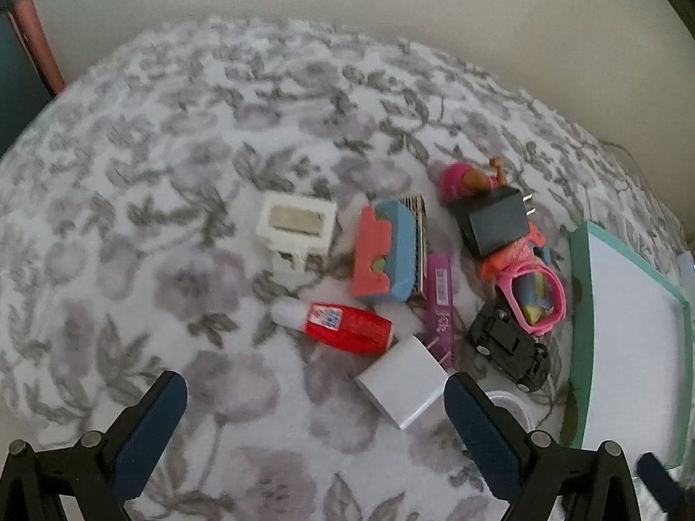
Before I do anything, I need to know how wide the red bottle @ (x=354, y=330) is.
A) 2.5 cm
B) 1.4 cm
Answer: A
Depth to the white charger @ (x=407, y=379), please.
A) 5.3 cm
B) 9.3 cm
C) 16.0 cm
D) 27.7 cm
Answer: C
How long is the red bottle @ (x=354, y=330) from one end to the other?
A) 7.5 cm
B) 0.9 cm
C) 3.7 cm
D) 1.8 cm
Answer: A
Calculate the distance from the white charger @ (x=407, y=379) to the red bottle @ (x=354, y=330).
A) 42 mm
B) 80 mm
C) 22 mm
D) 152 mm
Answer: A
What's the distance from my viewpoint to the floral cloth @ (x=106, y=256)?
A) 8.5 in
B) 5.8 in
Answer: A
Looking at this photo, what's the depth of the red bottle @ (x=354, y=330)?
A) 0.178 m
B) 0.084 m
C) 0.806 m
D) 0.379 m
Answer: A
